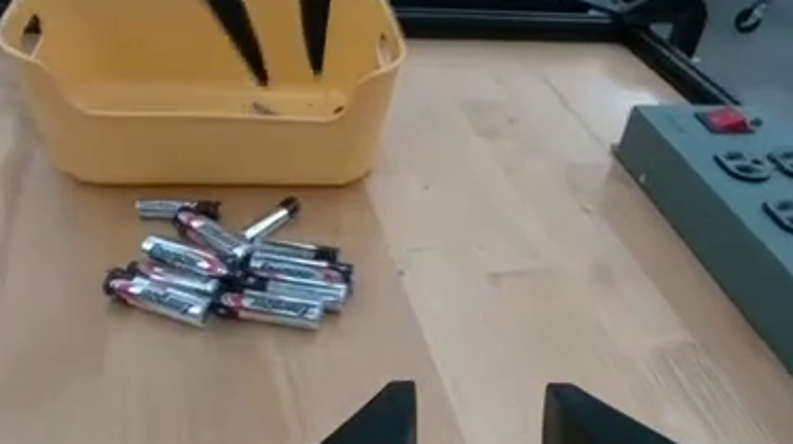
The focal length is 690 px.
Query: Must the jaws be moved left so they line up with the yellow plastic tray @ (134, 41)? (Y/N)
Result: Y
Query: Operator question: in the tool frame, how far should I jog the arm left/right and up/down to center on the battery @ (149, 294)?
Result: 13.2 cm to the left and 5.6 cm down
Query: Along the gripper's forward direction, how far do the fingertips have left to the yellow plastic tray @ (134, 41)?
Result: about 36.9 cm
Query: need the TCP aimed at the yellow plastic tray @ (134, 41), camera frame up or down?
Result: up
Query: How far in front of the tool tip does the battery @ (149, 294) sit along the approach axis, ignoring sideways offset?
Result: about 19.0 cm
